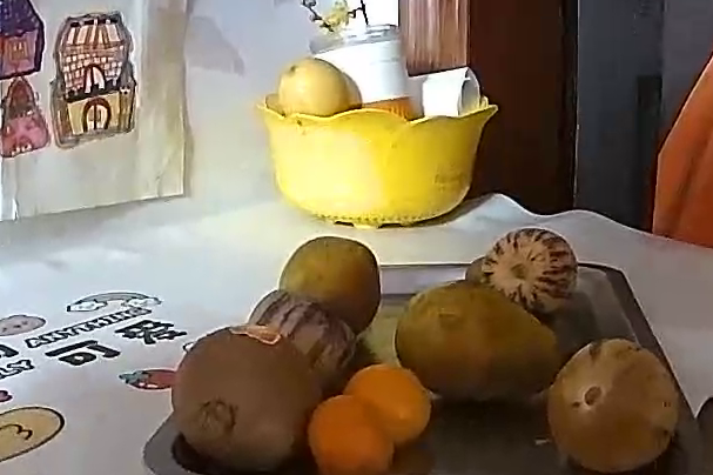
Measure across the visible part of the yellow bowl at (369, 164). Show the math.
True span ≈ 16.7 cm
Edges: (271, 161), (472, 165)
Span in pixels = √((472 − 271)² + (165 − 161)²) = 201 px
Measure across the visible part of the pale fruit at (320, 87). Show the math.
True span ≈ 6.0 cm
Edges: (277, 87), (355, 87)
Span in pixels = 355 − 277 = 78 px
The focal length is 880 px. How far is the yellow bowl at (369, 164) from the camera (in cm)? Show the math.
Distance from the camera = focal length × true span ÷ span in pixels = 880 × 16.7 ÷ 201 = 73.1 cm
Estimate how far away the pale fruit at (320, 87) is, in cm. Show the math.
Distance from the camera = focal length × true span ÷ span in pixels = 880 × 6.0 ÷ 78 = 67.7 cm
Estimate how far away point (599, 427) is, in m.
0.297
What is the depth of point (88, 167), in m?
0.661
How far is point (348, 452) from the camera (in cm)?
29.9
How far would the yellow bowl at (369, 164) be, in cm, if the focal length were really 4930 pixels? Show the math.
Distance from the camera = focal length × true span ÷ span in pixels = 4930 × 16.7 ÷ 201 = 409.6 cm
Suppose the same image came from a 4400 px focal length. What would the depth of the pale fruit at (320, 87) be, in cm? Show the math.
Distance from the camera = focal length × true span ÷ span in pixels = 4400 × 6.0 ÷ 78 = 338.5 cm
